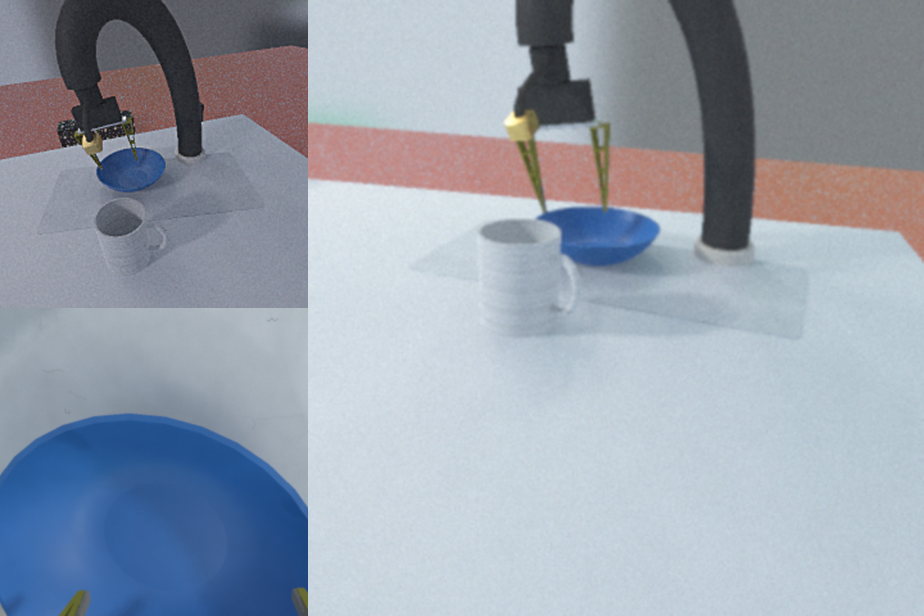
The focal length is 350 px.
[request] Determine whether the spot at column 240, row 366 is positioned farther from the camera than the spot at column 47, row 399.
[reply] No.
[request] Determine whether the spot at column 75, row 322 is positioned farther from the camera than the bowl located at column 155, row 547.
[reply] No.
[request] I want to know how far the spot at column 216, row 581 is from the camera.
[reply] Approx. 8.7 inches.
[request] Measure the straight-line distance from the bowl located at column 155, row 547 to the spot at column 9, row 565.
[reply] Approx. 3.3 inches.
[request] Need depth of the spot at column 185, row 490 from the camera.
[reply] Approx. 8.0 inches.
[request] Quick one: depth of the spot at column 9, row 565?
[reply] Approx. 8.4 inches.
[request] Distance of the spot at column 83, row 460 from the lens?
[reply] Approx. 7.7 inches.
